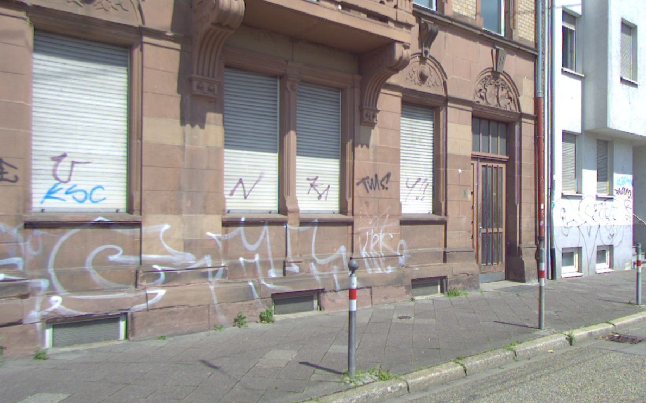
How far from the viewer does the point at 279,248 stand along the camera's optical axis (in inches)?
301

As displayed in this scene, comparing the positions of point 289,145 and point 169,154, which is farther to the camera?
point 289,145

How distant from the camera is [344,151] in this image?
848 cm

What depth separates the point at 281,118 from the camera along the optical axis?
7.87 metres

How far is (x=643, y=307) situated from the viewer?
818cm

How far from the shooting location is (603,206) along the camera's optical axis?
1294 cm

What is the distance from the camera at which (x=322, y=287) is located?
309 inches

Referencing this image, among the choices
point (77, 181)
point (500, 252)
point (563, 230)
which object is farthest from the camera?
point (563, 230)

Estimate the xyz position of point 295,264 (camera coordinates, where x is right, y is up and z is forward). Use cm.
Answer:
(-38, -86, 768)

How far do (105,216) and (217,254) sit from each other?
139 cm

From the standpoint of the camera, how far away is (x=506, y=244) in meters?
11.1

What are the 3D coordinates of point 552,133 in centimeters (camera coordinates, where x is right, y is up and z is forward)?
(510, 147, 1155)

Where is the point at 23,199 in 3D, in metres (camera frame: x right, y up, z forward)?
(-3.06, 0.01, 5.89)

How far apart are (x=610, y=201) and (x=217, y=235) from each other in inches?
420

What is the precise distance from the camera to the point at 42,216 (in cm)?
596

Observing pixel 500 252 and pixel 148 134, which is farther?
pixel 500 252

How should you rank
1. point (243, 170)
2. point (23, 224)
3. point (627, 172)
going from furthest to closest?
point (627, 172)
point (243, 170)
point (23, 224)

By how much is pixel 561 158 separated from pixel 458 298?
502 centimetres

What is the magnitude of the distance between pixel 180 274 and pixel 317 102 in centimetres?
325

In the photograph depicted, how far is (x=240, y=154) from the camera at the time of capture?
7.57 m

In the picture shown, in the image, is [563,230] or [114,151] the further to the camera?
[563,230]

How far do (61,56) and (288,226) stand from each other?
11.0ft

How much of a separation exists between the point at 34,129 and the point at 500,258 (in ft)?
28.1
